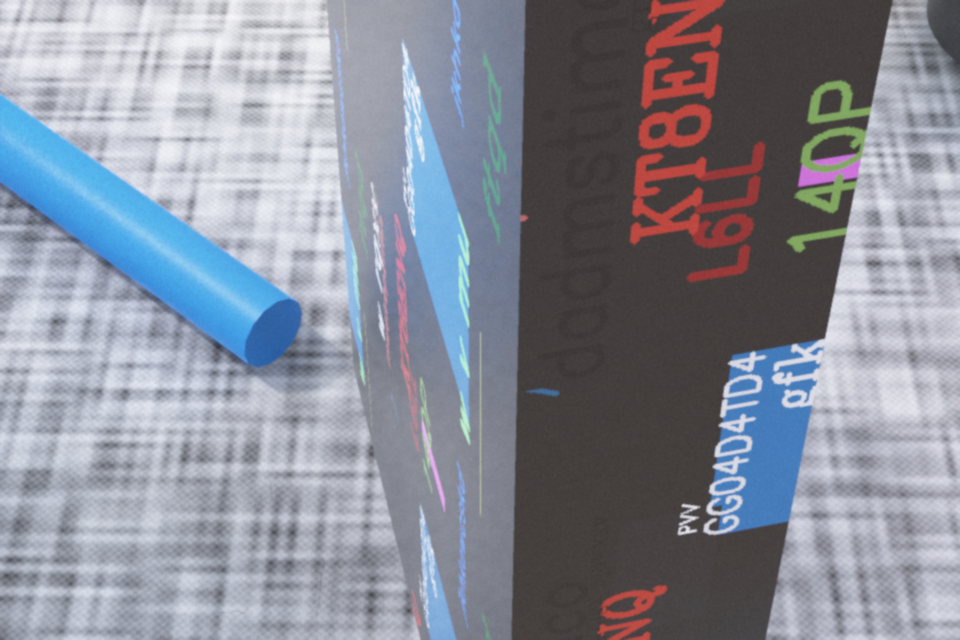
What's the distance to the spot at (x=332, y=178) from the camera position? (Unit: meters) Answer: 0.658
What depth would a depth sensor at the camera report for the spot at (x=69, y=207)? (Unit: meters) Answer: 0.619
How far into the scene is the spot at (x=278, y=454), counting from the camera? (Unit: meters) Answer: 0.573
